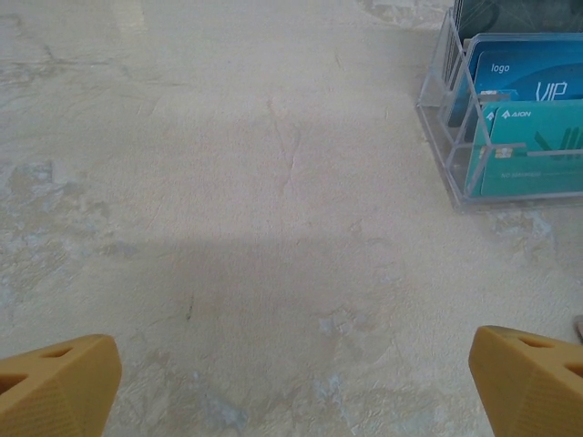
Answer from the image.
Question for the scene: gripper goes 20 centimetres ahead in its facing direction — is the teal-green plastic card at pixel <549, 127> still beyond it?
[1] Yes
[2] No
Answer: 2
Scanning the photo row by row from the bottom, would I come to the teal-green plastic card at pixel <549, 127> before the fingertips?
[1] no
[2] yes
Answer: 1
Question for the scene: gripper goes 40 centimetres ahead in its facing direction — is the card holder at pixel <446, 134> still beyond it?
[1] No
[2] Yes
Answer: 1
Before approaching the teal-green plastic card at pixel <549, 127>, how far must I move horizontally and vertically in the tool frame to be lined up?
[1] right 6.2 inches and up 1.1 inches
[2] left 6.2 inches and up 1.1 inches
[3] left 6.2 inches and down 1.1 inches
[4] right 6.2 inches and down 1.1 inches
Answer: 1
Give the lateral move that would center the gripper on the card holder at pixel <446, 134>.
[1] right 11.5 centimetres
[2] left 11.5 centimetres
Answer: 1
